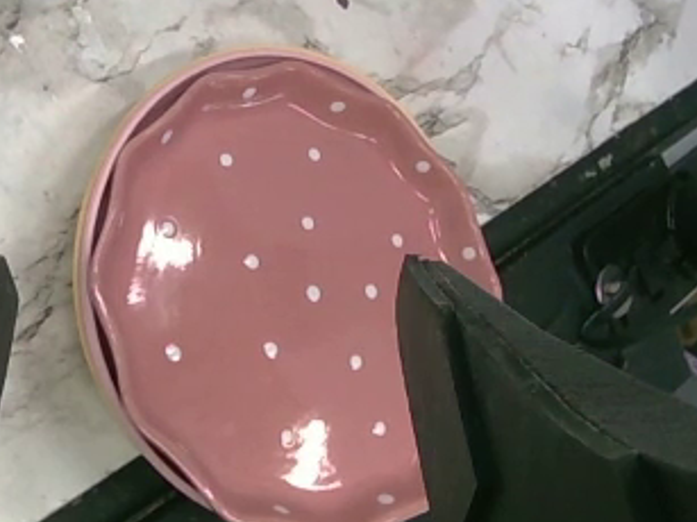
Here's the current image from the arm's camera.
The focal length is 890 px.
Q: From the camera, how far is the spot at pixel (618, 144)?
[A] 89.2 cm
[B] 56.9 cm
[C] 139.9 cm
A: B
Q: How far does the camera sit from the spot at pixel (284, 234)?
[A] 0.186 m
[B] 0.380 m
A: B
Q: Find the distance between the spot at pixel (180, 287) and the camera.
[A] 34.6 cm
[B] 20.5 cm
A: A
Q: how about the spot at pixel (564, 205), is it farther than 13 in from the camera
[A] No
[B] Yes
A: B
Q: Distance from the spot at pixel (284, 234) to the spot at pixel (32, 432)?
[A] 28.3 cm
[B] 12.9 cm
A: B
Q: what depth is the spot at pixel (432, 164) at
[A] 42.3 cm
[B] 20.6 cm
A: A
